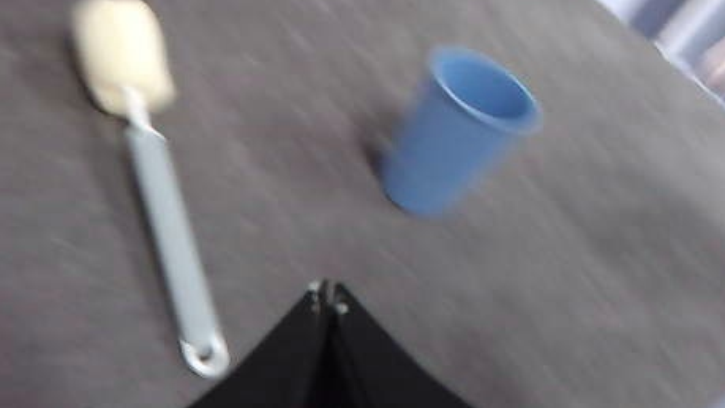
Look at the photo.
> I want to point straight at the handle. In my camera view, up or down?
down
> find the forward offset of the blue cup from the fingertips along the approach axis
about 31.9 cm
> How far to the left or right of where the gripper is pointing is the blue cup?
right 10.0 cm
